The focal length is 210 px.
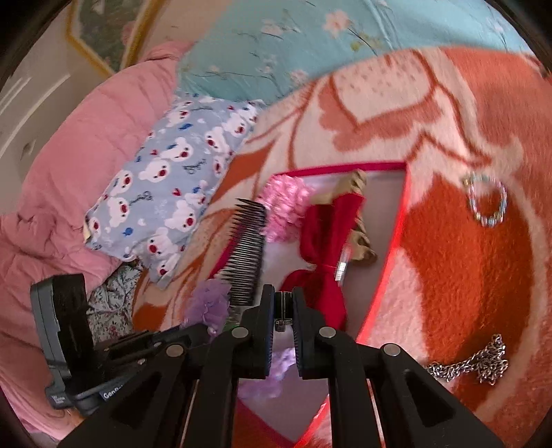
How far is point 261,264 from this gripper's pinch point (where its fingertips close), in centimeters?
13.3

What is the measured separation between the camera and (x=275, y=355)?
6.39 inches

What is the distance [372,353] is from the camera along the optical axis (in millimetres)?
70

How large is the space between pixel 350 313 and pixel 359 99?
0.360 meters

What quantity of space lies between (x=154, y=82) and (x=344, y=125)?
626 mm

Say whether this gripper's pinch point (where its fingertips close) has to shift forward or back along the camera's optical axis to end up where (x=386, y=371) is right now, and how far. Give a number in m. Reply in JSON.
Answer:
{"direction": "back", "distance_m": 0.072}

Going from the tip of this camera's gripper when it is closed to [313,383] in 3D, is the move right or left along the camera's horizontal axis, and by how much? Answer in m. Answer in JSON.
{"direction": "right", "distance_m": 0.026}

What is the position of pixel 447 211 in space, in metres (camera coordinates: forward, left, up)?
(0.161, -0.165, 0.025)

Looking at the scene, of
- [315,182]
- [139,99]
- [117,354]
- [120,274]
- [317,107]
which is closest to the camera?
[117,354]

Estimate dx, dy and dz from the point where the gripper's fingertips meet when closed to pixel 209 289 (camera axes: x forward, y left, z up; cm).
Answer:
(5.8, 6.7, -1.3)

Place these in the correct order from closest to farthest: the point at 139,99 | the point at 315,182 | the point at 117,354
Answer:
1. the point at 117,354
2. the point at 315,182
3. the point at 139,99

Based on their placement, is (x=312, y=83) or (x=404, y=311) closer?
(x=404, y=311)

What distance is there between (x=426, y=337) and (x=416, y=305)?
0.096 ft

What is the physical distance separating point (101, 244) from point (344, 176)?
1.782 ft

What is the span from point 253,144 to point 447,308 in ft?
1.687

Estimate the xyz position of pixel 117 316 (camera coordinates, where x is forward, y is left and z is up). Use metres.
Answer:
(0.547, 0.572, -0.282)

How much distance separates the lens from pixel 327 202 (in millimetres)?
216

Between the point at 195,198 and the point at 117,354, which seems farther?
the point at 195,198

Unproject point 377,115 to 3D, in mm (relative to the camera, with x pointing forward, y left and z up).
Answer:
(277, -156, 196)

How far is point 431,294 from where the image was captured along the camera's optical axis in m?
0.136

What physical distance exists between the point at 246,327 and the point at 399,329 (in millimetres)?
125

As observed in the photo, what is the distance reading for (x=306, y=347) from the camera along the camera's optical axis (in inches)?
2.92

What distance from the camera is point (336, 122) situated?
0.329 m

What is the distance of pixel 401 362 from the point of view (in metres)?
0.058

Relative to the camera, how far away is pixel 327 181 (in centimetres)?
27.3

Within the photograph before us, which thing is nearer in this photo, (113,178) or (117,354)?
(117,354)

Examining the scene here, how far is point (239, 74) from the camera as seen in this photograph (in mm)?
445
